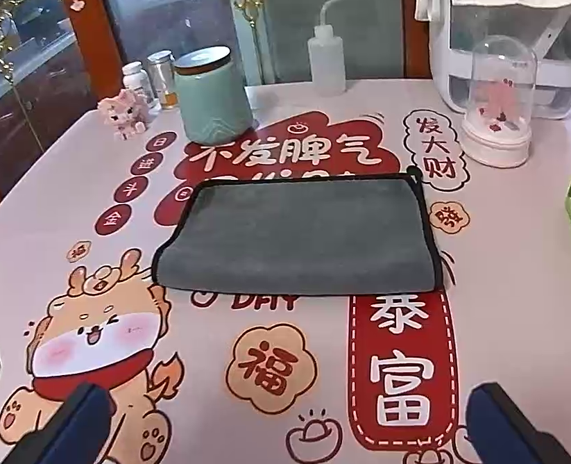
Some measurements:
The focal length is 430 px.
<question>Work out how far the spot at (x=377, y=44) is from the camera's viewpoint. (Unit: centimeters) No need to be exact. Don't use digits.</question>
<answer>Seventy-nine centimetres.</answer>
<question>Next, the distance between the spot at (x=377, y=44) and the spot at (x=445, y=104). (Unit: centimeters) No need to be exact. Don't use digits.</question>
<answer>Twenty-one centimetres.</answer>
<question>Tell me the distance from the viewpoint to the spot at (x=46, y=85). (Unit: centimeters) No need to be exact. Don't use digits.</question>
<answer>One hundred centimetres.</answer>
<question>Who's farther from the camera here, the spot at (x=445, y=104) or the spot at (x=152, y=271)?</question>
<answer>The spot at (x=445, y=104).</answer>
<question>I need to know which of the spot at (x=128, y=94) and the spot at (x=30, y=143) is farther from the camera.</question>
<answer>The spot at (x=30, y=143).</answer>
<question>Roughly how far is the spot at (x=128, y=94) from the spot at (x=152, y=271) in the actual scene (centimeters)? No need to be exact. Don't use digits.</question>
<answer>Forty-four centimetres.</answer>
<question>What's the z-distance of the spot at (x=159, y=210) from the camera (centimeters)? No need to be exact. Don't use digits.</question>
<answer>Fifty-six centimetres.</answer>
